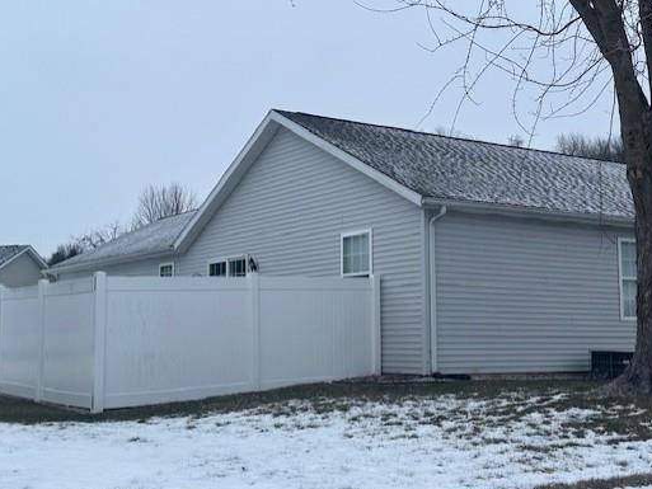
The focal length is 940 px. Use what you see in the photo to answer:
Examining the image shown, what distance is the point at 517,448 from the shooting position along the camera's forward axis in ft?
29.6

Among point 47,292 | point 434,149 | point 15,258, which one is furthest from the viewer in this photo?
point 15,258

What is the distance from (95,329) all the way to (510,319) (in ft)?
23.7

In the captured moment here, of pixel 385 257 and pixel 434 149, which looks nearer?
pixel 385 257

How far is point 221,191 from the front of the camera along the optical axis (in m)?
21.2

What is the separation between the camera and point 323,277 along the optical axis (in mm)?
16323

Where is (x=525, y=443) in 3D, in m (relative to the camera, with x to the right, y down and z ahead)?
(1.97, 1.97, 9.27)

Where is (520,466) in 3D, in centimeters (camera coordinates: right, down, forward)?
(169, 193, 816)

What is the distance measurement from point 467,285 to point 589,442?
6.90 metres

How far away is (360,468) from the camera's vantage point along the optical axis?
8134 mm

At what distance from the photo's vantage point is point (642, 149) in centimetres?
1204

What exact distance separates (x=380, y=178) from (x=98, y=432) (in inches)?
276

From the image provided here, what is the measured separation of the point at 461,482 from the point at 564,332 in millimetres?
10537

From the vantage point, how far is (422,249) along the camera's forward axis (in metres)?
15.6

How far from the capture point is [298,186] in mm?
18955

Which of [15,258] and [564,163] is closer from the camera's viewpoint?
[564,163]

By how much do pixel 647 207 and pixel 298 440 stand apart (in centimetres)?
554

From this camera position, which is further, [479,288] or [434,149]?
[434,149]

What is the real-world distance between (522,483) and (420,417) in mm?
3651

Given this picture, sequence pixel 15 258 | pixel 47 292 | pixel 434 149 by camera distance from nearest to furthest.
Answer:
pixel 47 292
pixel 434 149
pixel 15 258

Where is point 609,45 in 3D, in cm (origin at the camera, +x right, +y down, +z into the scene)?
(363, -255, 1197)

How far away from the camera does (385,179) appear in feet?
52.3

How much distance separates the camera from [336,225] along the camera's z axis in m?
17.8
